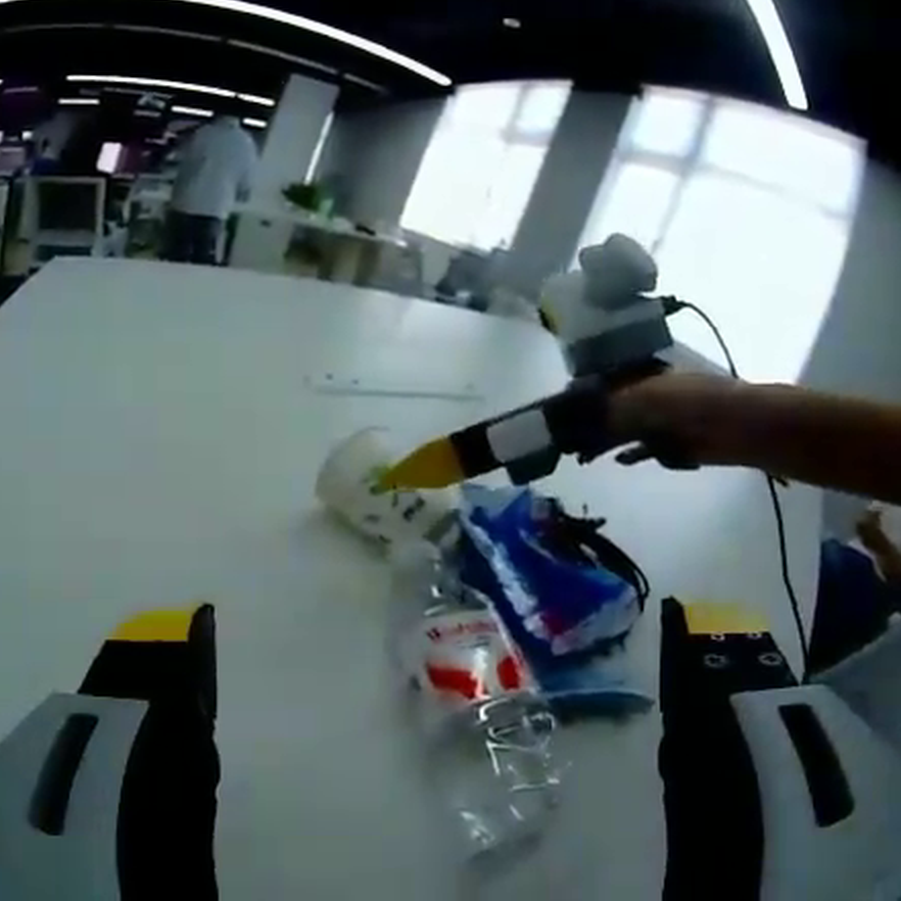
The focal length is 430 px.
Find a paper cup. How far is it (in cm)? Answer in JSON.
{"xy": [403, 513], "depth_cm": 26.8}
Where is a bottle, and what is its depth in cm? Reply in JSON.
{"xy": [475, 705], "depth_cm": 15.3}
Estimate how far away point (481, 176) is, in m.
3.46
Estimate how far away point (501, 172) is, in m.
3.27
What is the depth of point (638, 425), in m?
0.21
